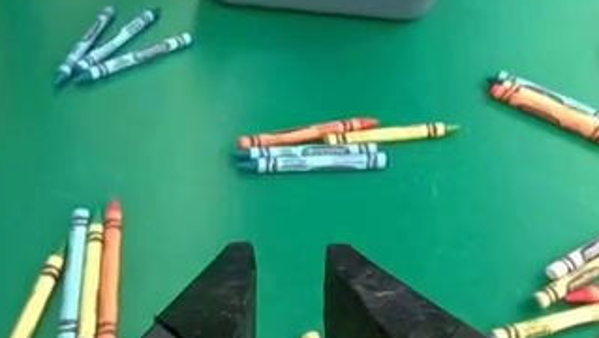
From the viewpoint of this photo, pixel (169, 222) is 33 cm away.
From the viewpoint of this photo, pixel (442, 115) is 41 cm away.
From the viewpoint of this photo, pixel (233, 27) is 45 cm away.
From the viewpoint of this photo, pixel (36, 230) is 31 cm away.
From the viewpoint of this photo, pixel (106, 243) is 31 cm away.
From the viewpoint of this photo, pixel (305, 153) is 36 cm away.
